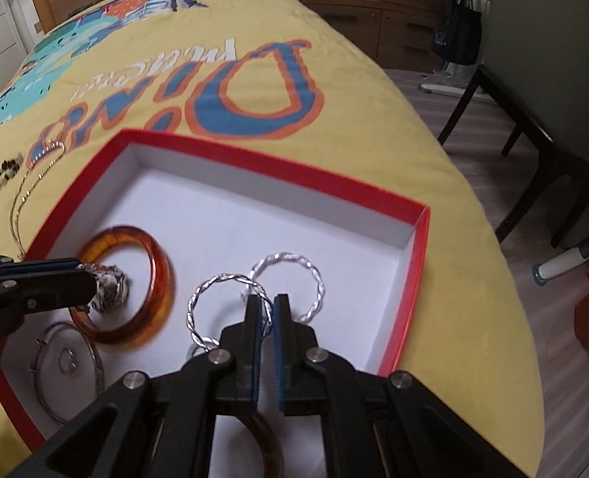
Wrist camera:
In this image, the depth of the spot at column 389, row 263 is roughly 14.5 centimetres.
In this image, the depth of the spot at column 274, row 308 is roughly 11.1 centimetres.
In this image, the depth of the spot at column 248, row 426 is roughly 10.0 centimetres.
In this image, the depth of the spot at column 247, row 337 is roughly 8.8 centimetres.
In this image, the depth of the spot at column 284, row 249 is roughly 15.1 centimetres.
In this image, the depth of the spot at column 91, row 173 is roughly 14.7 centimetres.
